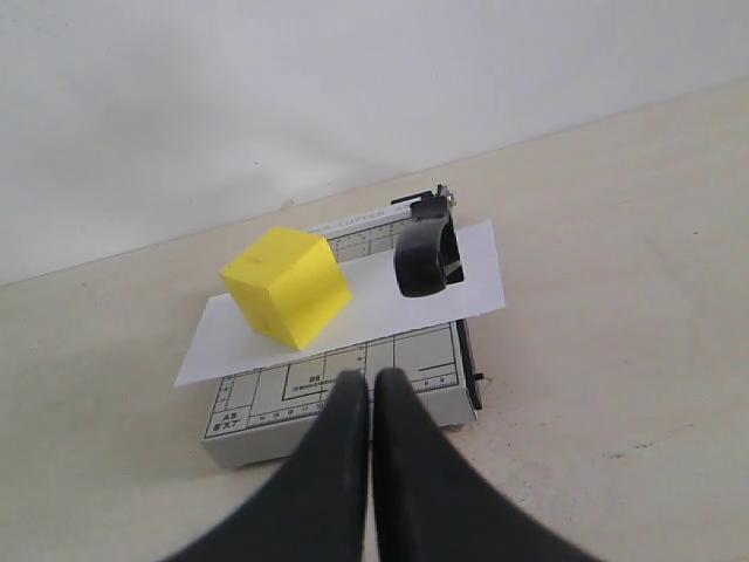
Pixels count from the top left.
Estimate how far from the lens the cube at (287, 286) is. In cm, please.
39.4 centimetres.
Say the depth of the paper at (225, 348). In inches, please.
17.6 inches.
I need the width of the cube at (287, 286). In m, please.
0.084 metres.
